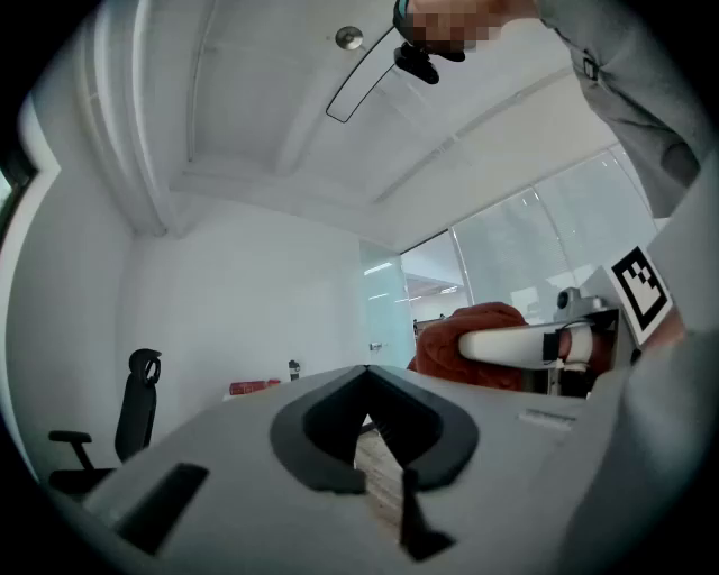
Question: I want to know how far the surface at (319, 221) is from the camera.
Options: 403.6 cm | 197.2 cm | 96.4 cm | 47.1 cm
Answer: 197.2 cm

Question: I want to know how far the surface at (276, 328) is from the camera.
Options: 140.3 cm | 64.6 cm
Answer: 140.3 cm

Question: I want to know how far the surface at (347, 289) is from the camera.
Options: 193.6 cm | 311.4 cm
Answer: 193.6 cm

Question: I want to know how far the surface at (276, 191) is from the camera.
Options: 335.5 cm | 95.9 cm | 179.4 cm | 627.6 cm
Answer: 179.4 cm

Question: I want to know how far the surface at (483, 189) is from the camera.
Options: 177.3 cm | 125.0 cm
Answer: 177.3 cm

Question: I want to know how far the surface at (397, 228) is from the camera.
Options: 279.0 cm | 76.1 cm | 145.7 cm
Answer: 279.0 cm

